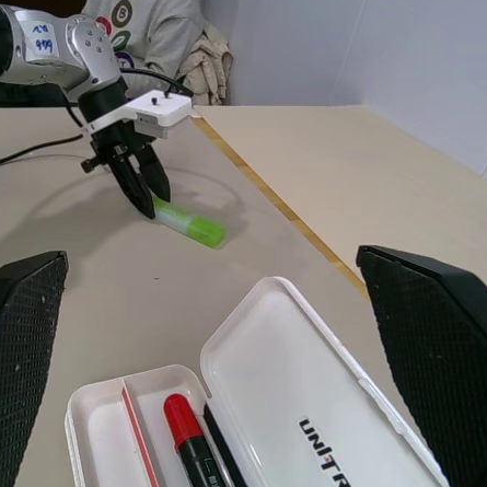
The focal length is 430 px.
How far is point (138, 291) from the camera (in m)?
0.369
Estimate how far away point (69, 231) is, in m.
0.419
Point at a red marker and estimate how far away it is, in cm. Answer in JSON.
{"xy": [204, 474], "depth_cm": 24.2}
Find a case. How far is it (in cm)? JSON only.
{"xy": [306, 424], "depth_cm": 22.3}
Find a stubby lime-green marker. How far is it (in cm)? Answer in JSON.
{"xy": [197, 228], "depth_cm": 43.2}
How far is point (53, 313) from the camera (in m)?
0.091
